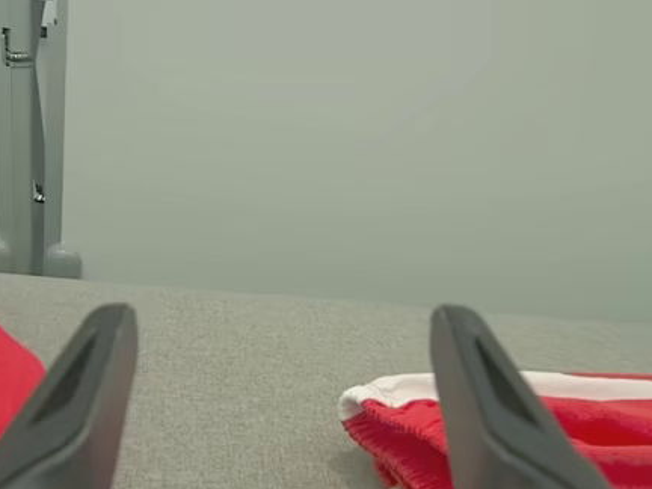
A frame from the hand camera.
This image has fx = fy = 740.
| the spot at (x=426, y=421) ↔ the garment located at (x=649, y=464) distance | 3.1 in |
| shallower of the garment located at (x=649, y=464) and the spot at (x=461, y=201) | the garment located at (x=649, y=464) |
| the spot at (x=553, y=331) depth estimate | 19.1 in |
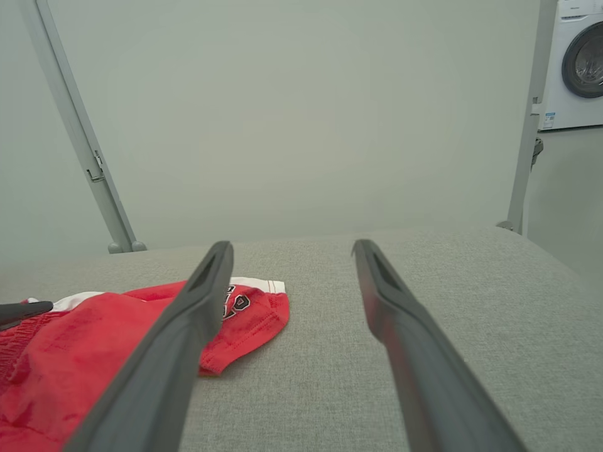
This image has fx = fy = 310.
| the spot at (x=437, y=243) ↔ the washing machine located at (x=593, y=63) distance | 109.1 in |
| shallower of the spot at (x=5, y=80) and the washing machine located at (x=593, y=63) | the spot at (x=5, y=80) |
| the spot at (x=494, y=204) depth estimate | 25.5 in |
